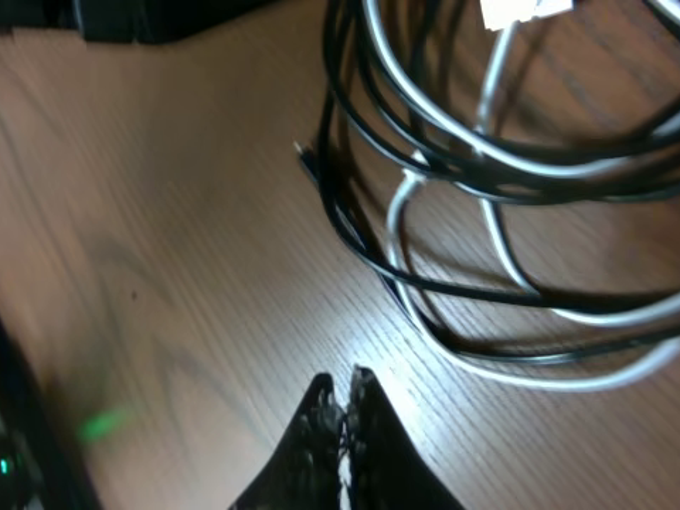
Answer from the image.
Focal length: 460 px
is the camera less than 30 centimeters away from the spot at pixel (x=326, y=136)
yes

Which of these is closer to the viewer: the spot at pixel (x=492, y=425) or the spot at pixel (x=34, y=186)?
the spot at pixel (x=492, y=425)

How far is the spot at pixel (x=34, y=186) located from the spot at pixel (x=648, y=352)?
39.3 centimeters

